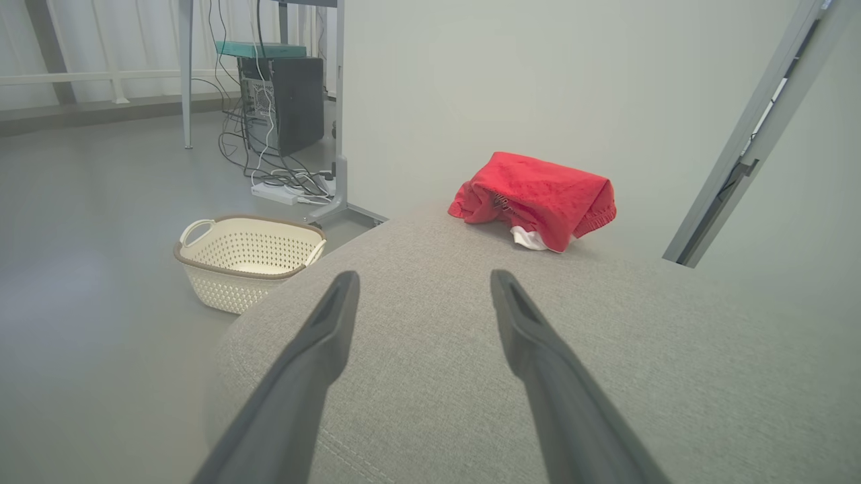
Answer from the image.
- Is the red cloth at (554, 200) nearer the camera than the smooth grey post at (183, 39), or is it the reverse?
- the red cloth
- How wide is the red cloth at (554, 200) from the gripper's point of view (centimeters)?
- 9.3cm
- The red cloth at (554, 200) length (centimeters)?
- 17.8cm
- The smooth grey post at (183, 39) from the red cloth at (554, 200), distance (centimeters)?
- 178.6cm
